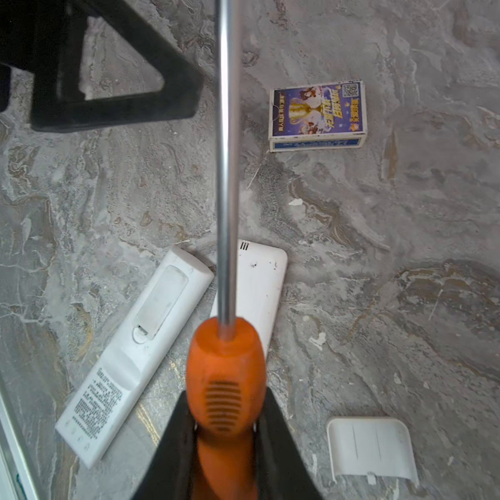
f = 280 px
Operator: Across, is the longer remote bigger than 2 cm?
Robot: Yes.
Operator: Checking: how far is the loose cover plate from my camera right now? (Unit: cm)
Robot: 20.3 cm.
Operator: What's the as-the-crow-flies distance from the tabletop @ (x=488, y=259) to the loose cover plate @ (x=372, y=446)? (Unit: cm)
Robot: 16.4 cm.
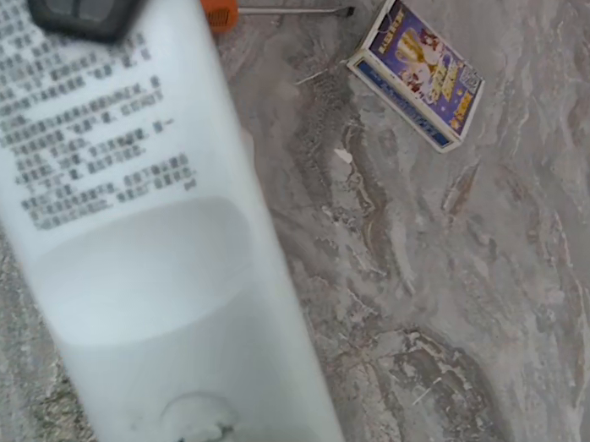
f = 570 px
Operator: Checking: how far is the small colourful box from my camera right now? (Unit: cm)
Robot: 36.8 cm.
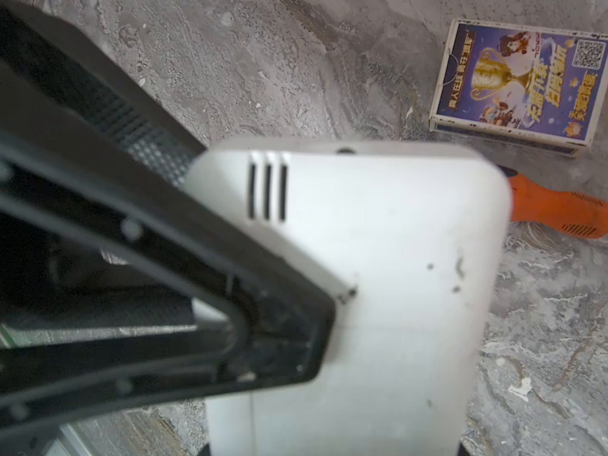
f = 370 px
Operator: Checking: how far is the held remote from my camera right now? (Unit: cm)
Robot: 6.3 cm.
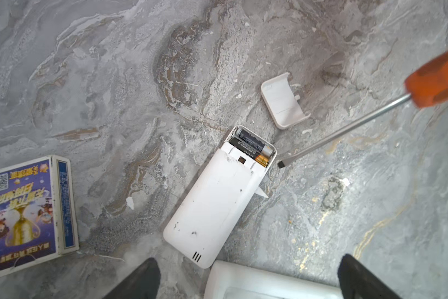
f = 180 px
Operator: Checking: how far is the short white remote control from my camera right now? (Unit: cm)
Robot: 17.3 cm.
